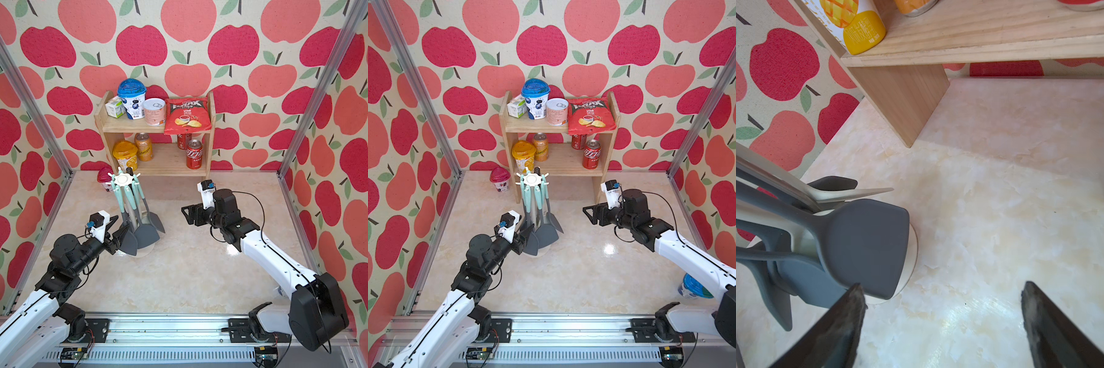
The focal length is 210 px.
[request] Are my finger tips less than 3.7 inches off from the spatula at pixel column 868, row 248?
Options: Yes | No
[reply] No
